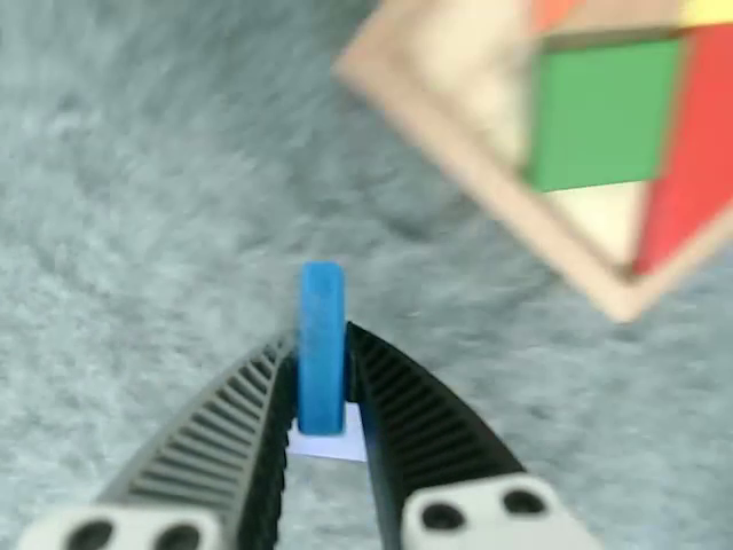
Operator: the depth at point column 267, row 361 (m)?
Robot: 0.111 metres
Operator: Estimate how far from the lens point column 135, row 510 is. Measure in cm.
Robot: 7.2 centimetres
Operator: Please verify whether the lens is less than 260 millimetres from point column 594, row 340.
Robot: yes
